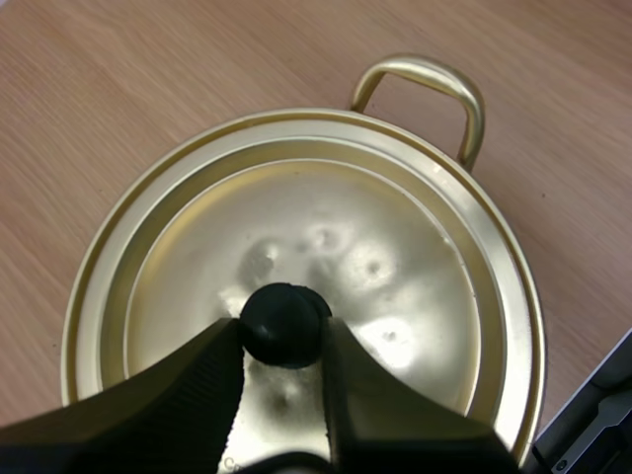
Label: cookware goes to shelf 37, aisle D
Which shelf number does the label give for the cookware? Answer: The label says shelf 37.
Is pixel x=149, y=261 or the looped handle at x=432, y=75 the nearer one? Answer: Comparing pixel x=149, y=261 and the looped handle at x=432, y=75, the smaller distance from the camera belongs to the looped handle at x=432, y=75.
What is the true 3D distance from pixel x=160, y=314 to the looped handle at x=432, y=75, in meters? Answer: The estimated distance from the looped handle at x=432, y=75 to pixel x=160, y=314 is 0.138 metres.
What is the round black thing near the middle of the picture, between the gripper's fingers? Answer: It is the knob of a pot lid.
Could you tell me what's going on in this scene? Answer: A gold-coloured metal pot with its lid on sits on a wood-grain surface, with a looped handle showing at the upper right. Two dark gripper fingers reach in from the bottom, on either side of the lid's black knob. Part of a dark object shows in the lower right corner.
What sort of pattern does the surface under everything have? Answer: Light brown wood grain
